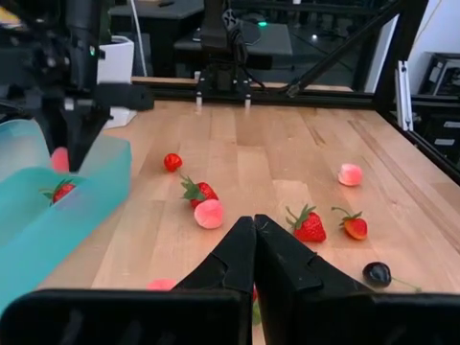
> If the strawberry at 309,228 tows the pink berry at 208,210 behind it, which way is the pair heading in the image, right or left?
right
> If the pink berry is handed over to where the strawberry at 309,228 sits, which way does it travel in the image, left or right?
right
